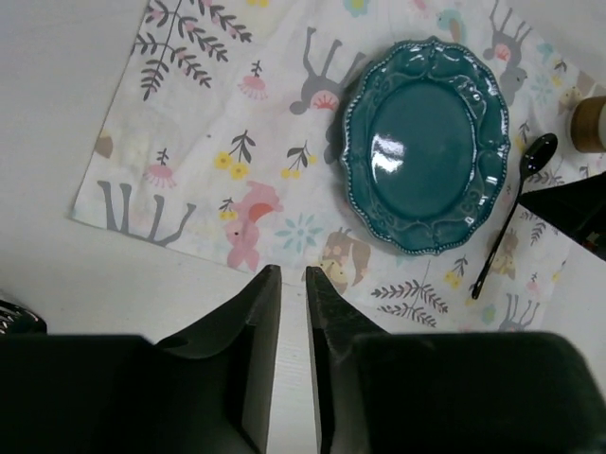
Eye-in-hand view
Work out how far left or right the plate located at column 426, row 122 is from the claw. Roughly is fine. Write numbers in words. Right by twelve centimetres.
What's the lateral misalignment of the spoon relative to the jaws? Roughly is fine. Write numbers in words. Right by twenty-eight centimetres.
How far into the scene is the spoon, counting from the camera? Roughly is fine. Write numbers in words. Forty-two centimetres.
